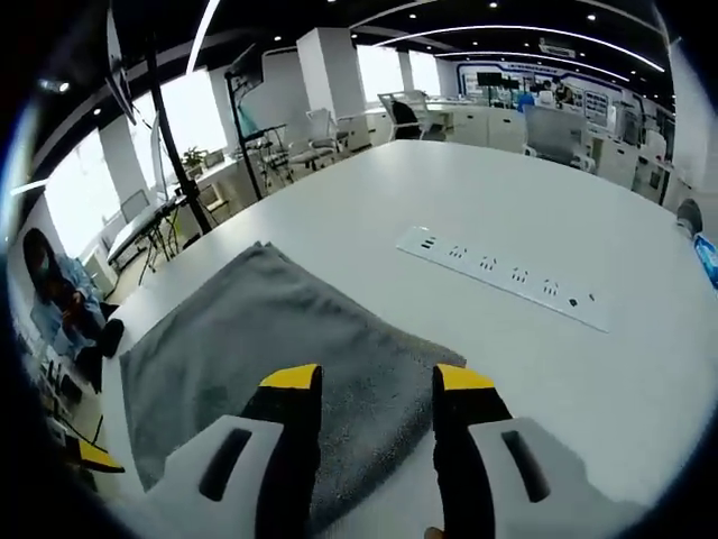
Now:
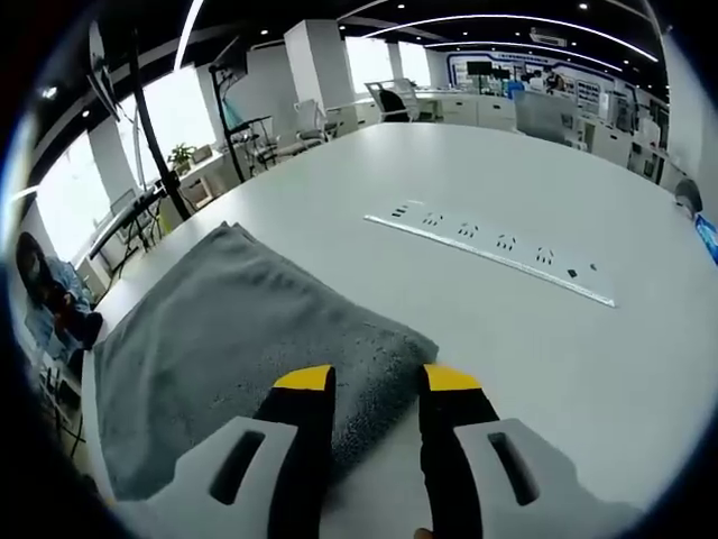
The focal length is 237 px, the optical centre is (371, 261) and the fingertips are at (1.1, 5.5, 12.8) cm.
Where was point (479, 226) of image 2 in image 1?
[497, 259]
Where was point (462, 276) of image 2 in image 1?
[481, 306]
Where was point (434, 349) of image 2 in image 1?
[462, 362]
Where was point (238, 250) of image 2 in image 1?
[277, 272]
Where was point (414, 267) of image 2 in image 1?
[441, 297]
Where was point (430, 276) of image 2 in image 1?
[455, 305]
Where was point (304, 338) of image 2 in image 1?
[355, 358]
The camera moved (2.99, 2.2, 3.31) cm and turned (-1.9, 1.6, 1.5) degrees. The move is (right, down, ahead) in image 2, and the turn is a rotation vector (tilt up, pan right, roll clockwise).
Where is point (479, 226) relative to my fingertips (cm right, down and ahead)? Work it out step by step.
Same point in image 1: (497, 259)
Lens distortion: too large to triangulate
Estimated depth ≈ 23.4 cm
Right of the camera ≈ 11.7 cm
Down from the camera ≈ -3.8 cm
From the fingertips = (right, down, depth) − fingertips = (11.7, -3.8, 23.4) − (1.1, 5.5, 12.8) = (10.6, -9.3, 10.6) cm
Between the fingers? no
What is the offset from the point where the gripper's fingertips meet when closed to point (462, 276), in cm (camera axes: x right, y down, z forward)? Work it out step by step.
Same point in image 1: (481, 306)
Lens distortion: too large to triangulate
Estimated depth ≈ 18.7 cm
Right of the camera ≈ 7.6 cm
Down from the camera ≈ 1.3 cm
From the fingertips = (right, down, depth) − fingertips = (7.6, 1.3, 18.7) − (1.1, 5.5, 12.8) = (6.5, -4.2, 5.9) cm
Between the fingers? no
